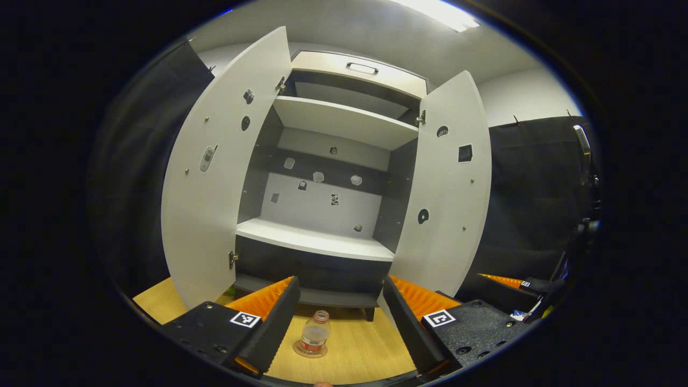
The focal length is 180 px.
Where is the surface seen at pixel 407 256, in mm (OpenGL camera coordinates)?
(168, -179, -403)

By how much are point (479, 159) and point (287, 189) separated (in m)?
0.68

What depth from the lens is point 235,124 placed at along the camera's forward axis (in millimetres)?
274

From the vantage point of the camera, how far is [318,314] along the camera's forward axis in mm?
260

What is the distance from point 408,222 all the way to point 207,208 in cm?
48.2

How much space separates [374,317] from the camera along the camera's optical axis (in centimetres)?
49.7

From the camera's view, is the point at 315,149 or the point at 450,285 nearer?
the point at 450,285

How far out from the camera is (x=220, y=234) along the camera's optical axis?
1.012 ft

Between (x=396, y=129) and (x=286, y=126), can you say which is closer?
(x=396, y=129)

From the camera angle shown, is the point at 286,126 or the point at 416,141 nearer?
the point at 416,141

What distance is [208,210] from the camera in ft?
0.84

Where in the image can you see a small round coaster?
(310, 350)

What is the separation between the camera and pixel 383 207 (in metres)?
0.71

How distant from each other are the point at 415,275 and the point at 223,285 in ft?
1.61

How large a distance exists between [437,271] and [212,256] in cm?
47.9

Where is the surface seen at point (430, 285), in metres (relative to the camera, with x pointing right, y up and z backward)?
(0.186, -0.216, -0.286)

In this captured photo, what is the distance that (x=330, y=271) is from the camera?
1.953 feet

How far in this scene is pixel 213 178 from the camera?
255 millimetres
